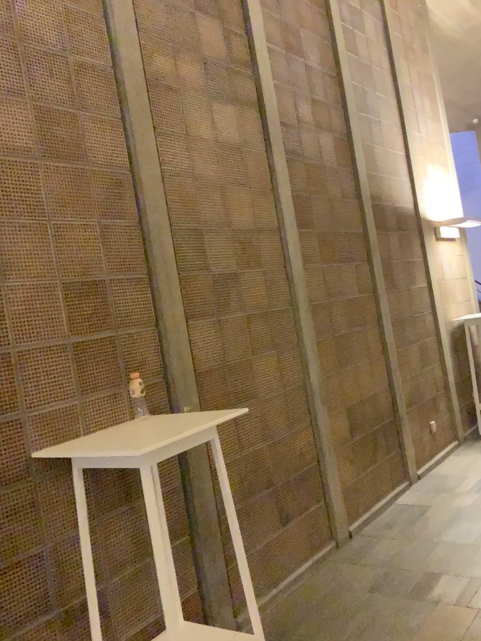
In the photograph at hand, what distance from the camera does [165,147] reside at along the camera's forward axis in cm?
320

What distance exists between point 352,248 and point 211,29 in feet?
6.32

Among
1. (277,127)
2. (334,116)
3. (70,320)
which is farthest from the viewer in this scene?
(334,116)

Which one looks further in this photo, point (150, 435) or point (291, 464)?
point (291, 464)

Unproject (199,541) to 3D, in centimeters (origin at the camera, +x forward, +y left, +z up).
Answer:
(295, 19, -105)

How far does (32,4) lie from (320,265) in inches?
96.0

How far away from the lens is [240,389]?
11.3ft

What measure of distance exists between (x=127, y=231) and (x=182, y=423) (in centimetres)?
99

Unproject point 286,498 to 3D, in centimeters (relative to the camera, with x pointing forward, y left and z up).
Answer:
(364, -27, -105)

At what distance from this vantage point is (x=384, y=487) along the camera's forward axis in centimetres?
464

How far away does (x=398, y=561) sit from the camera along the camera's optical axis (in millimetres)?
3565

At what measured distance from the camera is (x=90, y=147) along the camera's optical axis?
278 centimetres

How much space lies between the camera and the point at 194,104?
344cm

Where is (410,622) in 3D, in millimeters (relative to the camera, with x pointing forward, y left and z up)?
(2906, -793, -1412)

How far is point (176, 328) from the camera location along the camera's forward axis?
3061 millimetres

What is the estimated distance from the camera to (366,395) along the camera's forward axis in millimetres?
4613

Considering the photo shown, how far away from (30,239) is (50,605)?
1405 mm

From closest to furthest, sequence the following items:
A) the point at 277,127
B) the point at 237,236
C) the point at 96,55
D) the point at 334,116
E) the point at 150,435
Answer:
the point at 150,435
the point at 96,55
the point at 237,236
the point at 277,127
the point at 334,116

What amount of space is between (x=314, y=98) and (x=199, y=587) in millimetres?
3434

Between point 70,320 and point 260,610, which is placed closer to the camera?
point 70,320

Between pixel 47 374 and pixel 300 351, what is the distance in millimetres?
1885

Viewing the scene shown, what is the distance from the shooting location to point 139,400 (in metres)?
2.77
